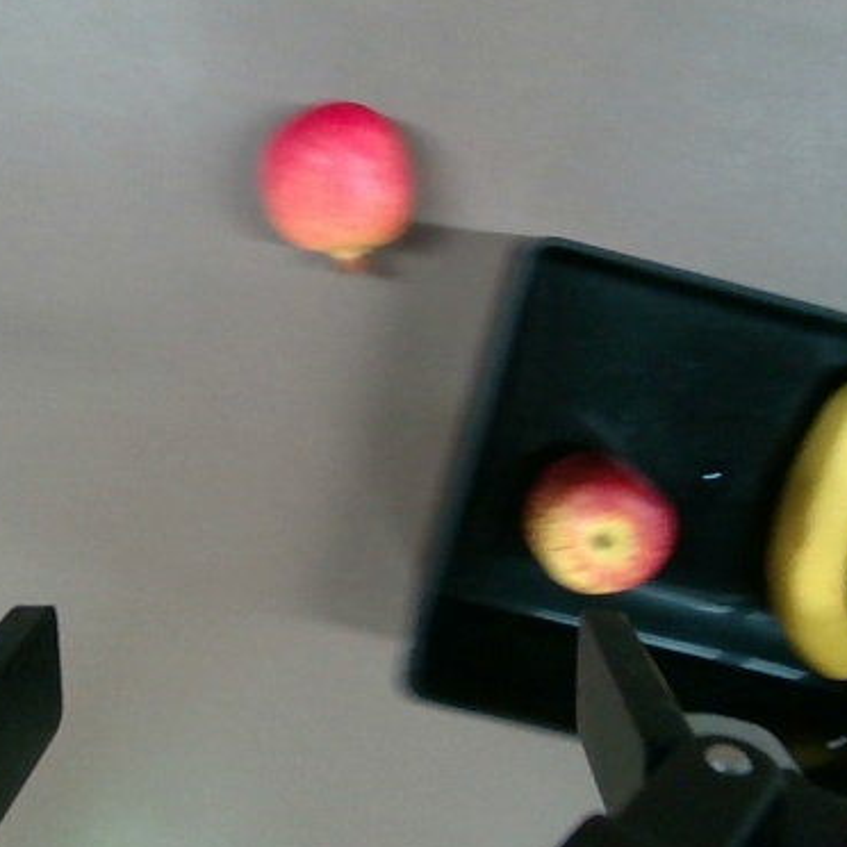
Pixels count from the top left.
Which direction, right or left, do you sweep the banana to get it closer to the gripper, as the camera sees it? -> left
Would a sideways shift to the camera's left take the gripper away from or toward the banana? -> away from
